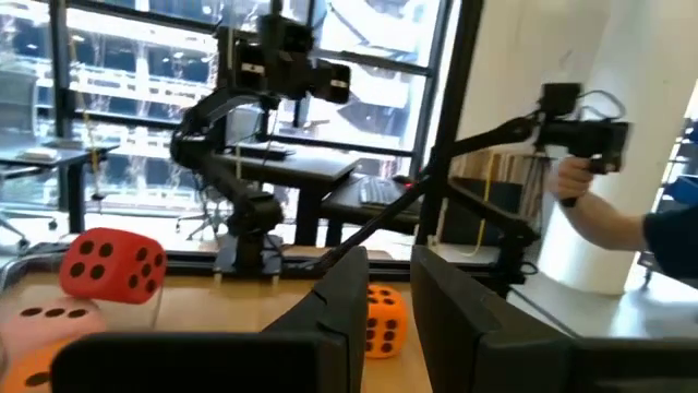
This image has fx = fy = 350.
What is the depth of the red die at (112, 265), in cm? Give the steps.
True size ≈ 8.2 cm
Edges: (109, 299), (117, 229)
Size in the image = √((117 - 109)² + (299 - 229)²) = 70 px
Depth = focal length · true size / size in the image = 350 · 8.2 / 70 = 41.0 cm
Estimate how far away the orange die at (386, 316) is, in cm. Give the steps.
True size ≈ 10.1 cm
Edges: (385, 357), (388, 287)
Size in the image = √((388 - 385)² + (357 - 287)²) = 70 px
Depth = focal length · true size / size in the image = 350 · 10.1 / 70 = 50.5 cm
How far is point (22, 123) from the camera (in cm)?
222.8
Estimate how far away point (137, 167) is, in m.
3.005
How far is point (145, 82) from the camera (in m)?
2.868
